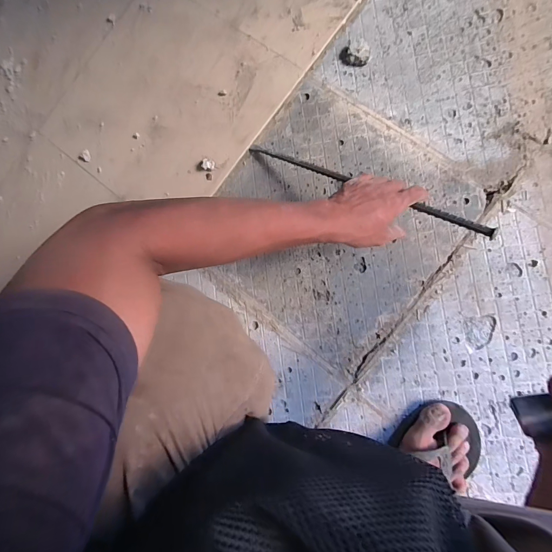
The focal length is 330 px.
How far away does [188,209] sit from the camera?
0.850 ft

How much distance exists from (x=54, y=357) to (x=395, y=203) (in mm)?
388

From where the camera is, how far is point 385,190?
42.1cm

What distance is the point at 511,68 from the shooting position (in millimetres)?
550

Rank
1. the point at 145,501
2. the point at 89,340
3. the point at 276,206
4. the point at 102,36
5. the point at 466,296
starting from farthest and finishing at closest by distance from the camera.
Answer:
the point at 102,36 → the point at 466,296 → the point at 276,206 → the point at 145,501 → the point at 89,340

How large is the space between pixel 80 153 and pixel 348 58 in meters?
0.53

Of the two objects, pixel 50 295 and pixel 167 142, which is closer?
pixel 50 295

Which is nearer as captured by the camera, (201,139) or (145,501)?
(145,501)

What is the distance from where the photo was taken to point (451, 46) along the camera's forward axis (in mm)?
565

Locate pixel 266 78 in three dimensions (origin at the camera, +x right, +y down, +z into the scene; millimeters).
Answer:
(-19, -365, 590)

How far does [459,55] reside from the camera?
56.3 centimetres

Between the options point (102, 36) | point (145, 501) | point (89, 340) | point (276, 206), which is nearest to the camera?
point (89, 340)

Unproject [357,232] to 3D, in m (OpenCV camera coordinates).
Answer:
(0.097, -0.053, 0.404)

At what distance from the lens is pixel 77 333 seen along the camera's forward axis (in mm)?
165

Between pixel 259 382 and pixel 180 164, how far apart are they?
0.46 meters

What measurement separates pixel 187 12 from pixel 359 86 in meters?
0.36

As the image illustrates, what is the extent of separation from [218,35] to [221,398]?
65.2cm

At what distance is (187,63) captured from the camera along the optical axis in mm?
604

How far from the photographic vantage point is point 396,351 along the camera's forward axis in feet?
1.84

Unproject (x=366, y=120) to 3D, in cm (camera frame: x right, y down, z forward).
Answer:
(15.7, -27.3, 57.5)

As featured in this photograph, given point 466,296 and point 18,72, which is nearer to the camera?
point 466,296

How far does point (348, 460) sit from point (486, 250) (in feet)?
1.52

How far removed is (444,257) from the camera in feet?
1.83
